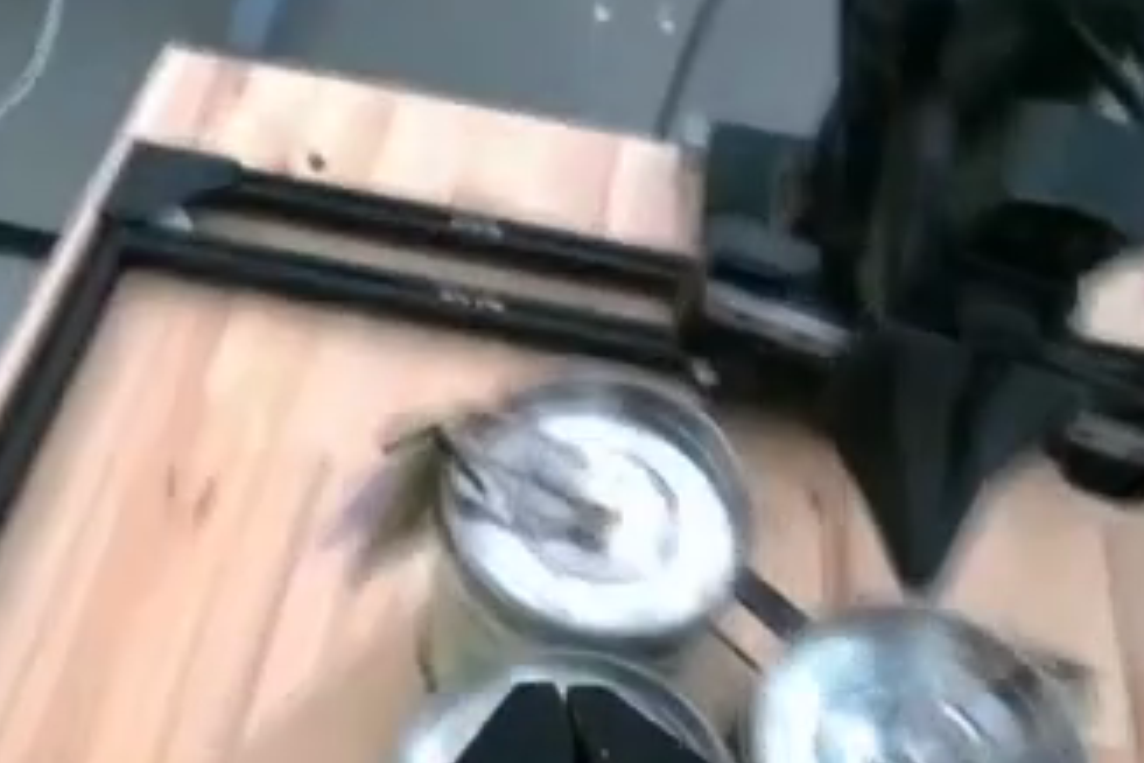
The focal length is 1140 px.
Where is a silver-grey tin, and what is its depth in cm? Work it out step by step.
Position in the image: (613, 589)
Opposite edges: (439, 530), (750, 530)
Size in the image = 750 - 439 = 311 px
Actual size ≈ 7.4 cm
Distance = focal length × actual size / size in the image = 1140 × 7.4 / 311 = 27.1 cm
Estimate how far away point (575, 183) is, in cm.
66.6
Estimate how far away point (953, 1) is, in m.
0.382
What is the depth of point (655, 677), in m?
0.248
